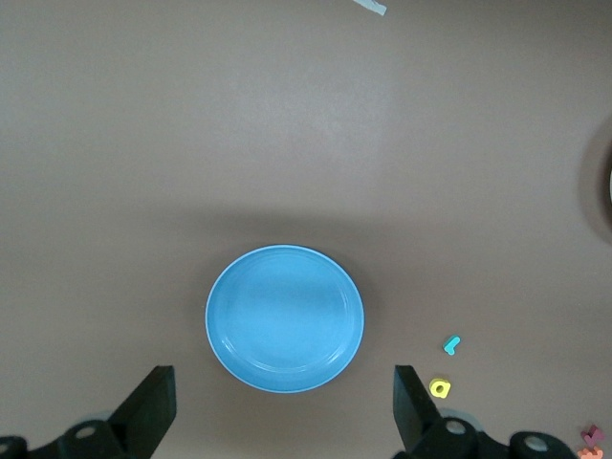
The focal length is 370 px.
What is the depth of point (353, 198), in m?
0.458
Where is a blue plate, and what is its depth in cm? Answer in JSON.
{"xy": [285, 308], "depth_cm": 48.2}
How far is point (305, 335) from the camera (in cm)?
48.9
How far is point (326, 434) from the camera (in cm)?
52.3
